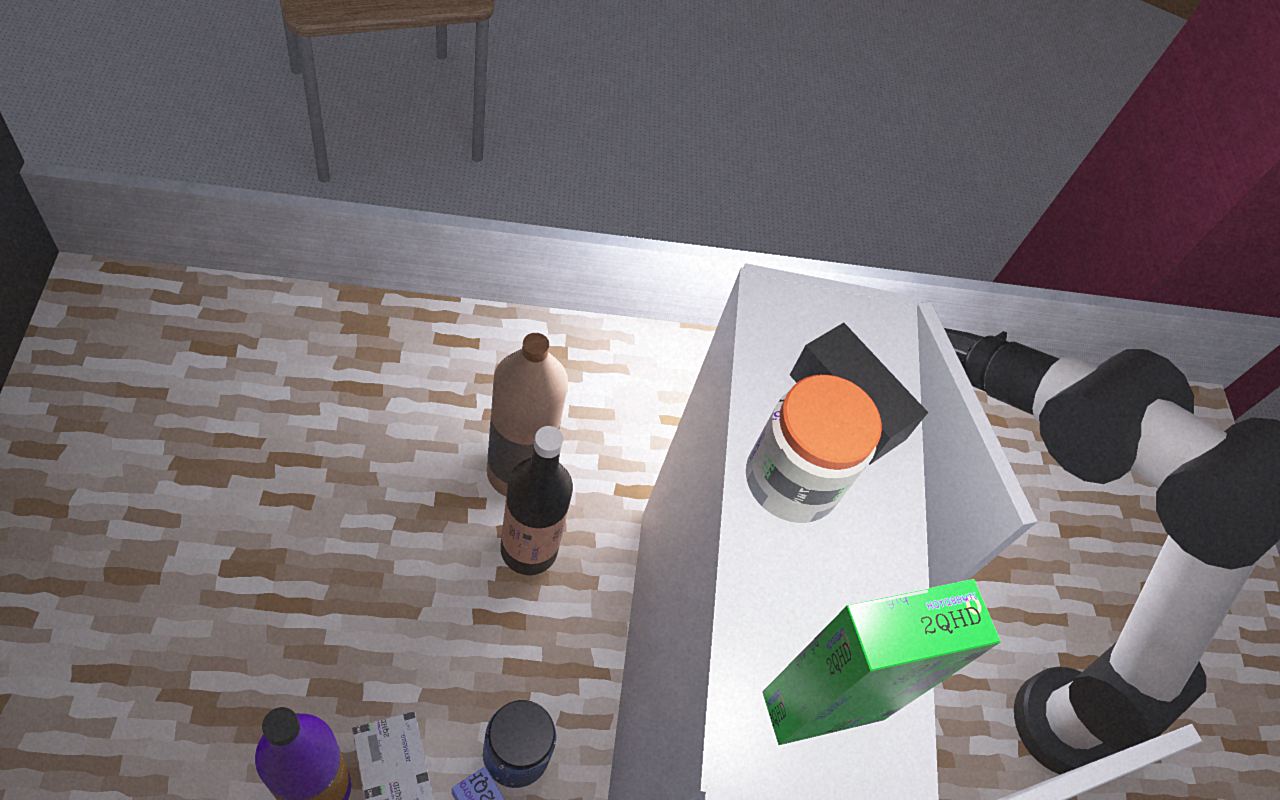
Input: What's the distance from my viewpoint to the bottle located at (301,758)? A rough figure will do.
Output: about 94 centimeters
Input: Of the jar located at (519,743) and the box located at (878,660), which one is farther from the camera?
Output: the jar
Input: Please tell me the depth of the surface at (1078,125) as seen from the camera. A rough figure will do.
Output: about 303 centimeters
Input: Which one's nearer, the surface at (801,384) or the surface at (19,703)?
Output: the surface at (801,384)
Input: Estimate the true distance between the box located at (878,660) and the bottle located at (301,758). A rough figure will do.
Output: about 62 centimeters
